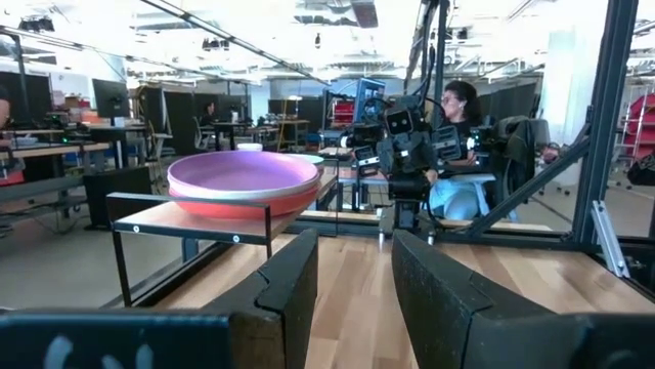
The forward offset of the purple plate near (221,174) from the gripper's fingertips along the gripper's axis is 35.5 centimetres.
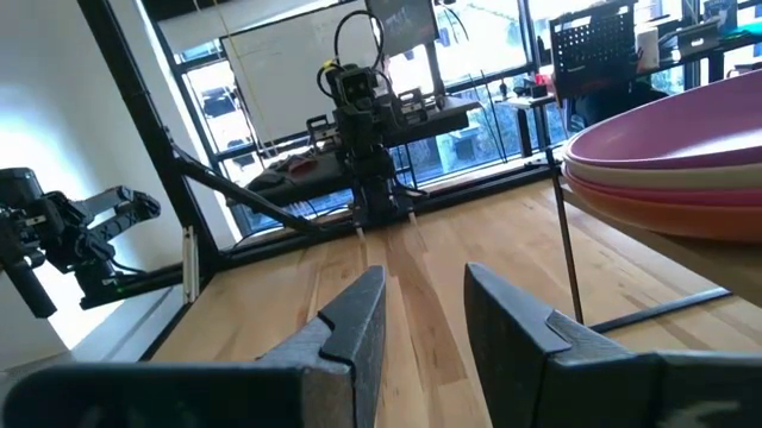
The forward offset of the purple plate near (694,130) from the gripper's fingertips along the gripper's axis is 20.2 centimetres.
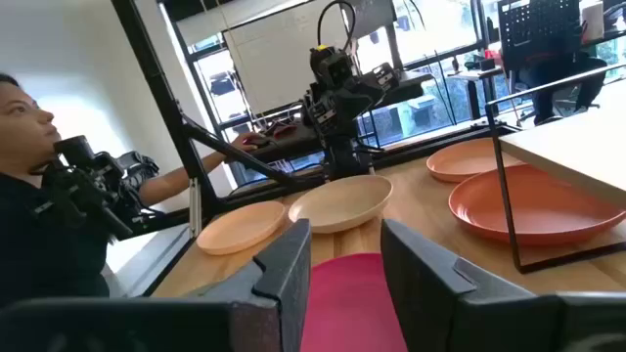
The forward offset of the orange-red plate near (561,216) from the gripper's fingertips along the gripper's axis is 25.4 centimetres.
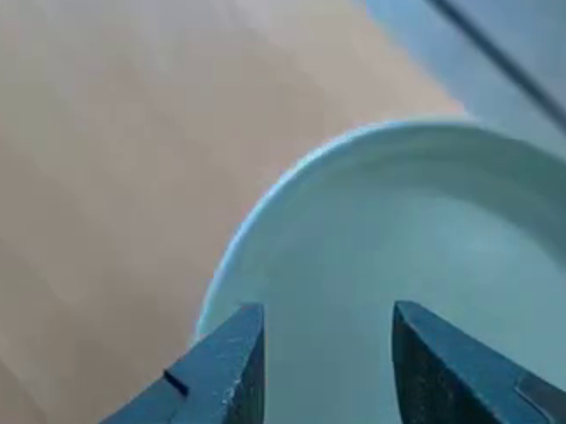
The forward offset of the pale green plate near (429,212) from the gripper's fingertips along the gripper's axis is 9.1 centimetres.
